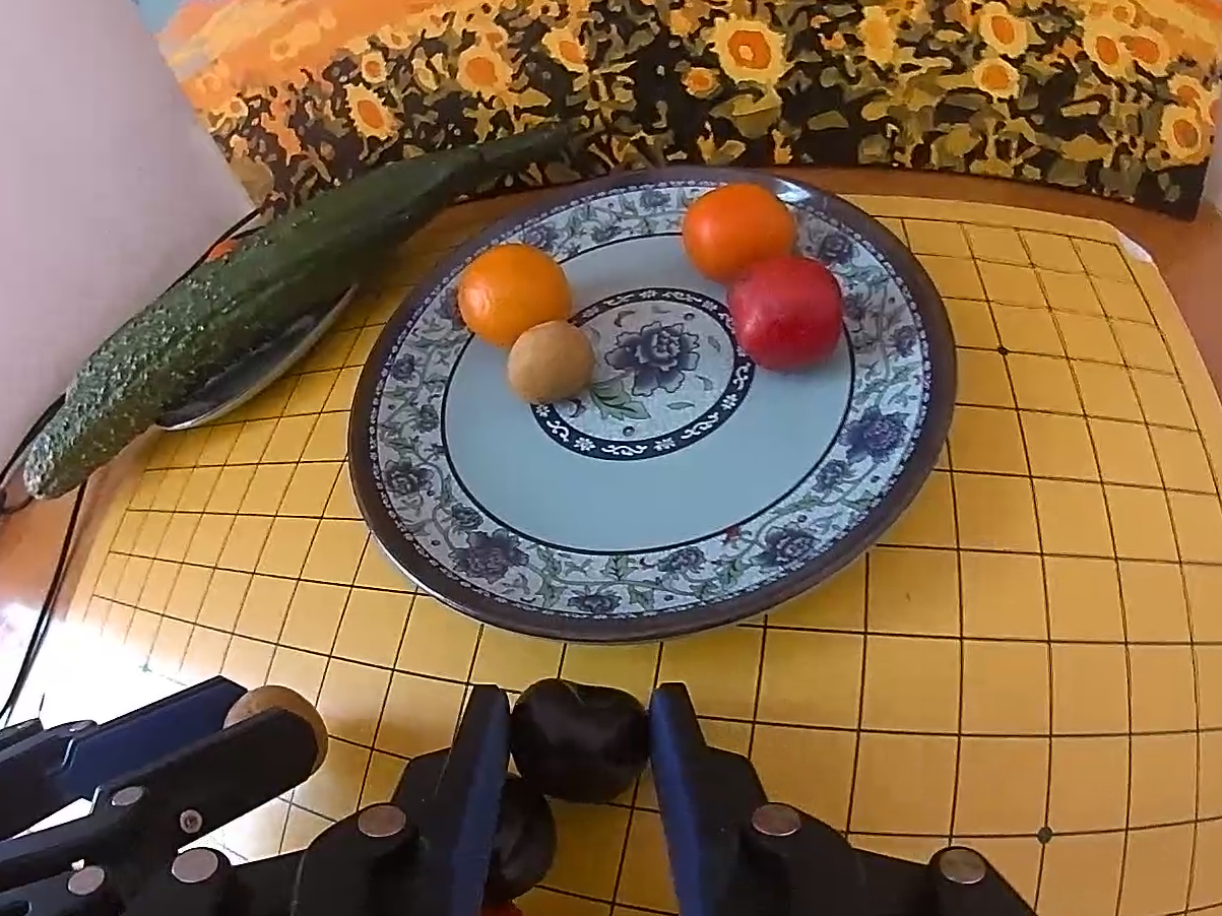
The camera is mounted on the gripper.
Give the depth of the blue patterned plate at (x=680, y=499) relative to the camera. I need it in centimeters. 15.4 centimeters, roughly.
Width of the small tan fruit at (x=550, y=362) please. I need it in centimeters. Maybe 2.4 centimeters.
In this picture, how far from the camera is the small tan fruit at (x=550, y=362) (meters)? Roughly 0.165 meters from the viewpoint.
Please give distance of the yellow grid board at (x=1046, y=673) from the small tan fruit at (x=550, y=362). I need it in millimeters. About 150 millimeters.
